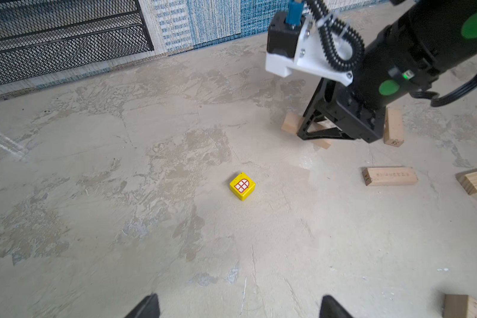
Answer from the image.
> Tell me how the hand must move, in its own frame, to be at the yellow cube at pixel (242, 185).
right by 0.7cm, then down by 6.5cm, then forward by 20.2cm
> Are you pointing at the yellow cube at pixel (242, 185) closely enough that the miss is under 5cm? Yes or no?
no
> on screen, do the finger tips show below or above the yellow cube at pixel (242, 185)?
below
